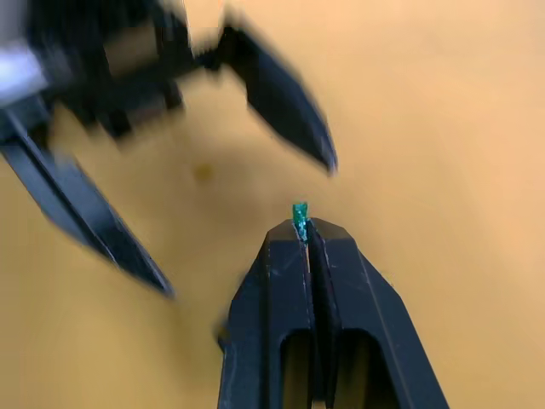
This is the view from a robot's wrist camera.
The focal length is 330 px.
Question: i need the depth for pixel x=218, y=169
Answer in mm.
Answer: 180 millimetres

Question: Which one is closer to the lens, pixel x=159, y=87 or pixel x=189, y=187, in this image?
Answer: pixel x=159, y=87

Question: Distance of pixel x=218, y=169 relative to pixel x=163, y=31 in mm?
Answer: 80 millimetres

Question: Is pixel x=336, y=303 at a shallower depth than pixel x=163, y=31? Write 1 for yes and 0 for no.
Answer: 1

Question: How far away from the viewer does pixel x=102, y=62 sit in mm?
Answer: 106 millimetres

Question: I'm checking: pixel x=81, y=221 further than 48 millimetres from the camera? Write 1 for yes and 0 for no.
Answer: 1

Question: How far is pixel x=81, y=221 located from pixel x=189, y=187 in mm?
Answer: 76 millimetres

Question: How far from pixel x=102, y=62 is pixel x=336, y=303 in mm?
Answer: 102 millimetres

